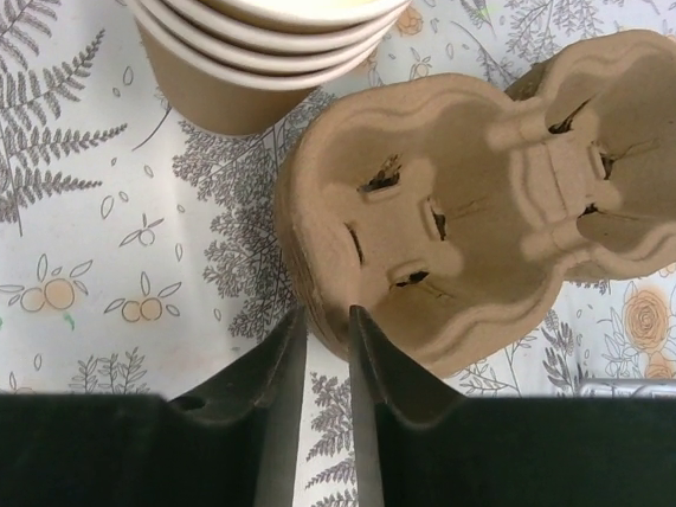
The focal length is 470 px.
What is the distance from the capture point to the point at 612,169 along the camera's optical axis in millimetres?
237

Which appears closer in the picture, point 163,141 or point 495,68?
point 163,141

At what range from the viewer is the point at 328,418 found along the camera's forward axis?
0.733ft

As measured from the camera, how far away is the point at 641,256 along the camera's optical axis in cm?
19.7

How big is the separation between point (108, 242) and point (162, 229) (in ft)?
0.076

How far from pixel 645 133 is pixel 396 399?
220 mm

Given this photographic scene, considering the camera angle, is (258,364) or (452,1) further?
(452,1)

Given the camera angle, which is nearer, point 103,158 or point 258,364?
point 258,364

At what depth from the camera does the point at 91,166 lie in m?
0.198

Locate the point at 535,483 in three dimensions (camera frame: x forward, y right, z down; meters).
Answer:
(0.030, 0.013, 0.015)

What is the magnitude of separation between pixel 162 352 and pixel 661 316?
0.999 ft

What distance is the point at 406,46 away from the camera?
0.254m

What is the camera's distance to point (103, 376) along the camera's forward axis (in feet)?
0.632

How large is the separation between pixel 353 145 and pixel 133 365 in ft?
0.429

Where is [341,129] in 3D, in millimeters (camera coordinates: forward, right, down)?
(158, 1, -42)

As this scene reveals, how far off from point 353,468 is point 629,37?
23.1 cm

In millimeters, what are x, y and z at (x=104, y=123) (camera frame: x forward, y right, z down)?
(201, -102, -57)

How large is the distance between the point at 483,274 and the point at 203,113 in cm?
13.3

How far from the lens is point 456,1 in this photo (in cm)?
26.8

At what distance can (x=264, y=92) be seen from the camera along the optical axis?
147 millimetres

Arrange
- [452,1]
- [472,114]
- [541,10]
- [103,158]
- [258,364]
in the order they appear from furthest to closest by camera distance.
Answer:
[541,10] > [452,1] > [103,158] > [472,114] > [258,364]

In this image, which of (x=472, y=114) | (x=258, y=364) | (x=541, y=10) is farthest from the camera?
(x=541, y=10)

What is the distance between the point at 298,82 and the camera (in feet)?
0.434
